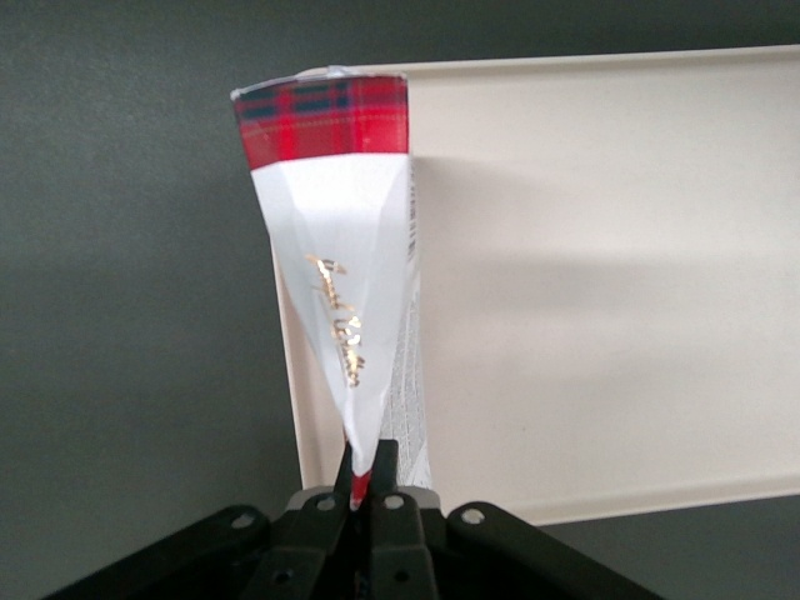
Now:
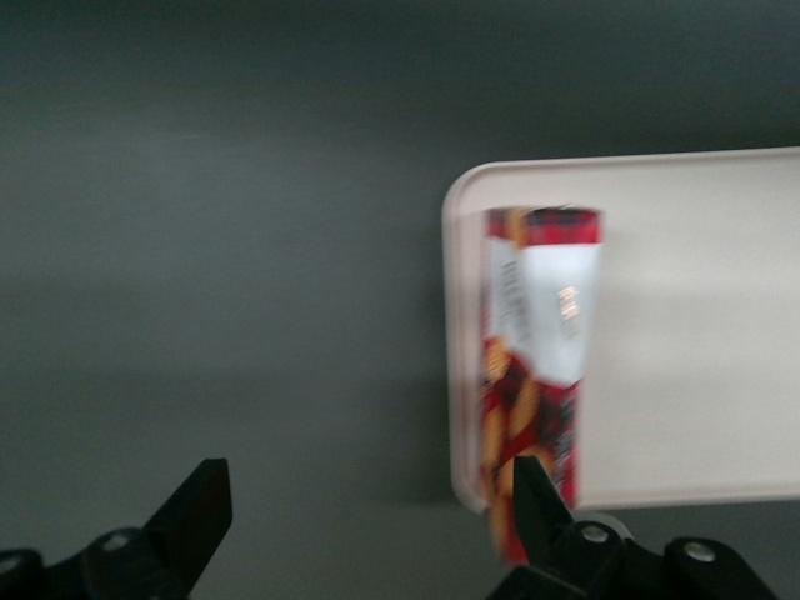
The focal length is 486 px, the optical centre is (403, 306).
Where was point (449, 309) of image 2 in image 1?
[282, 281]
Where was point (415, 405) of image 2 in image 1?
[248, 412]
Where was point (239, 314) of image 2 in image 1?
out of view
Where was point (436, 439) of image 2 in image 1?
[281, 455]
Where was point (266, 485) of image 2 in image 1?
[52, 529]
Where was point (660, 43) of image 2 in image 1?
out of view
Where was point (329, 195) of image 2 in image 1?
[93, 121]
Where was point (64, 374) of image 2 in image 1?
out of view
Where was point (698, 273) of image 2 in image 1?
[612, 223]
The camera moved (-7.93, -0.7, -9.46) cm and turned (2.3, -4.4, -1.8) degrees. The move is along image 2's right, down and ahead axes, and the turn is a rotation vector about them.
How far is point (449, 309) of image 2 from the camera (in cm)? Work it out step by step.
In image 1: (282, 281)
Lens distortion: small
With the camera's turn undone = (282, 281) rotated by (-2.3, 4.4, 1.8) degrees = (322, 298)
Shift in x = 322 − 449 = -127 px
Pixels from centre = 322 − 403 = -81 px
Depth = (focal length × move right − pixels from centre × move ahead) / shift = (486 × (-7.93) − (-81) × (-9.46)) / (-127) = (-3853.98 − 766.26) / (-127) = -4620.24 / (-127) = 36.4 cm
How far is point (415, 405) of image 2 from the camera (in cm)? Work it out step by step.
In image 1: (248, 412)
Lens distortion: small
With the camera's turn undone = (248, 412) rotated by (-2.3, 4.4, 1.8) degrees = (283, 426)
Shift in x = 283 − 415 = -132 px
Pixels from centre = 283 − 403 = -120 px
Depth = (focal length × move right − pixels from centre × move ahead) / shift = (486 × (-7.93) − (-120) × (-9.46)) / (-132) = (-3853.98 − 1135.2) / (-132) = -4989.18 / (-132) = 37.8 cm
